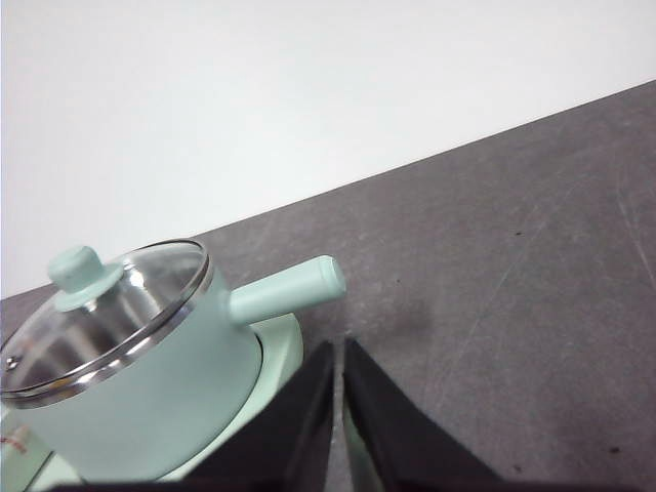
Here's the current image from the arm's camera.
How far am I from the little knob at (74,270), measured at the fingertips?
[A] 87.7 centimeters [B] 45.8 centimeters [C] 23.9 centimeters
C
